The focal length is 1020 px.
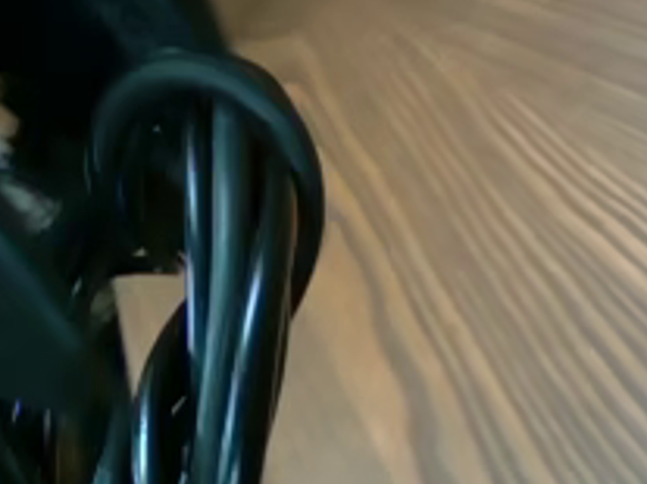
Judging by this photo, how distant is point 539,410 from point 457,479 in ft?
0.137

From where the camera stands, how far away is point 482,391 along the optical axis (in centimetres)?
41.1

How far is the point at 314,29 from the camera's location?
754 mm

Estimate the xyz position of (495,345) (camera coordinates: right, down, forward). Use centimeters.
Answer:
(6.7, 4.1, 42.1)

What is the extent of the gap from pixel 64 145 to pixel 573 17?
0.365 metres

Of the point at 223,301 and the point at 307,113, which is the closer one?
the point at 223,301

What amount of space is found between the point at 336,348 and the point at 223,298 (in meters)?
0.416

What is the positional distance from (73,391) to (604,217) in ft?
1.050

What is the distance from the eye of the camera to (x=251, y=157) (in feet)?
0.339

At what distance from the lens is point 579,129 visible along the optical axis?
17.83 inches

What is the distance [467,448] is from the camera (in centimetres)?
40.1

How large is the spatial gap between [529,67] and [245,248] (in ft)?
1.415

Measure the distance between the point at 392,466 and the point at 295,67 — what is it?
0.389 m

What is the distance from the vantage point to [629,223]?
40.0 cm

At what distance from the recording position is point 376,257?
52.2cm

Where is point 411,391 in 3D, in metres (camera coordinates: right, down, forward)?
(0.036, 0.064, 0.445)

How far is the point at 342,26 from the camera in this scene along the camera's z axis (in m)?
0.715

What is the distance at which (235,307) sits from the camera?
0.313 ft

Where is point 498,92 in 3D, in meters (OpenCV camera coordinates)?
(0.084, -0.074, 0.518)
